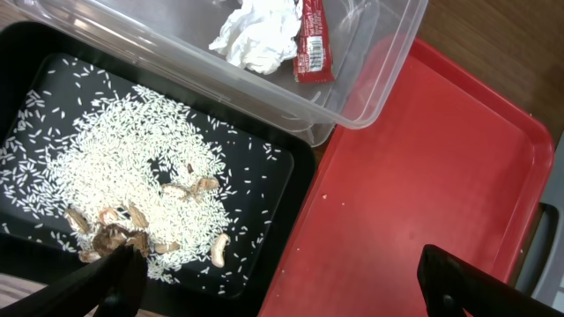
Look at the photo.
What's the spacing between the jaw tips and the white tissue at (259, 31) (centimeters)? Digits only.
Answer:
22.2
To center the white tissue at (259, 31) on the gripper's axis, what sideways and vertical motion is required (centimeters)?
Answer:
left by 2.0 / up by 6.3
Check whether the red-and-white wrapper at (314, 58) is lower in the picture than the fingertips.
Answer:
no
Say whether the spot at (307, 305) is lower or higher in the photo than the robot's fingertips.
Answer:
lower
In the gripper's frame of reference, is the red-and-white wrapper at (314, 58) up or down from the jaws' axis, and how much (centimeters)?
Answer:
up by 3.8
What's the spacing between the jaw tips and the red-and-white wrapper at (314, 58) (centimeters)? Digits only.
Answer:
23.0
